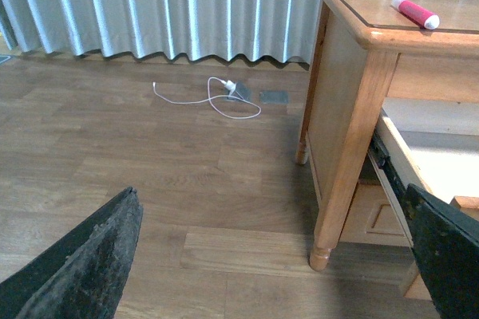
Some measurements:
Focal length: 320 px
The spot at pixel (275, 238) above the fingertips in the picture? no
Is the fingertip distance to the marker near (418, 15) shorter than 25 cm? no
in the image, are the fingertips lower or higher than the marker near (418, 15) lower
